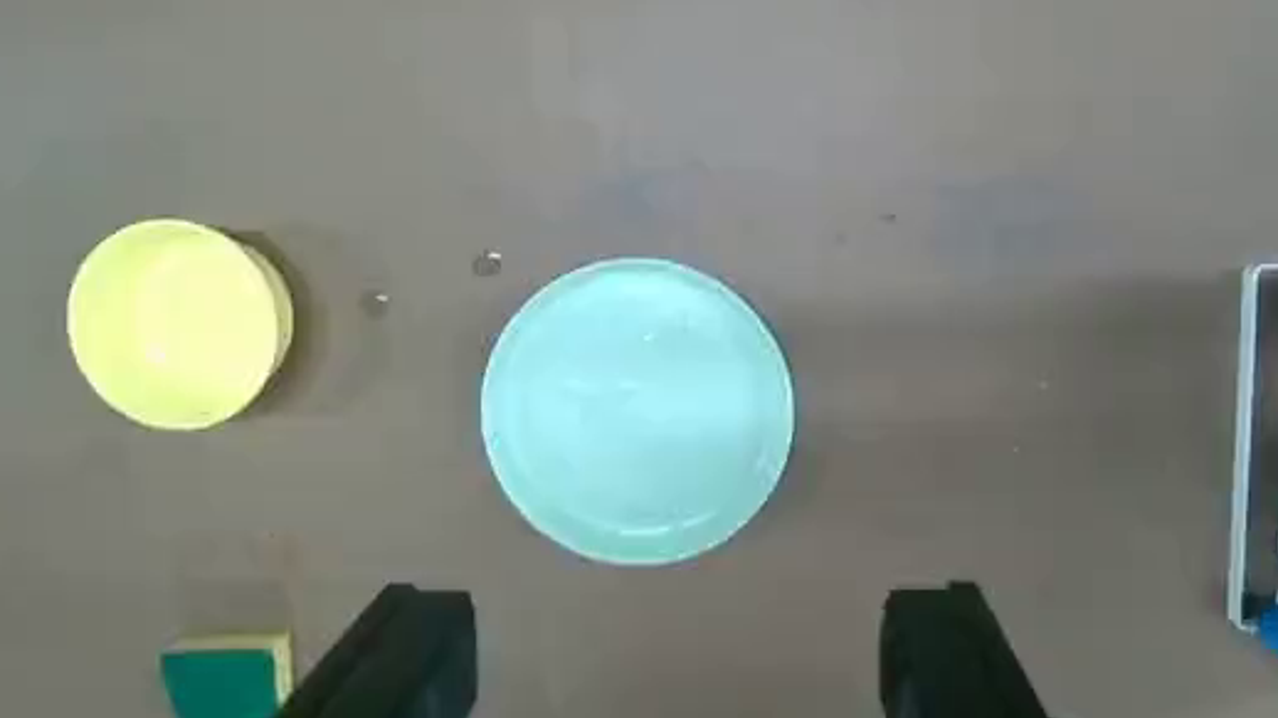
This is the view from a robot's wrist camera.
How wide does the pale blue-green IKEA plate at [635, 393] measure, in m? About 0.184 meters across.
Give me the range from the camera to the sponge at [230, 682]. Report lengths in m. That's 0.574 meters.
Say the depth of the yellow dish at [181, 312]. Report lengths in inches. Maybe 22.5 inches.
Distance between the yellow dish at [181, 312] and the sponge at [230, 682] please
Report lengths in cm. Close to 22.6 centimeters.
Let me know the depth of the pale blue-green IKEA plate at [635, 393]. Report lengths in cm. The pale blue-green IKEA plate at [635, 393] sits about 57.8 centimeters away.
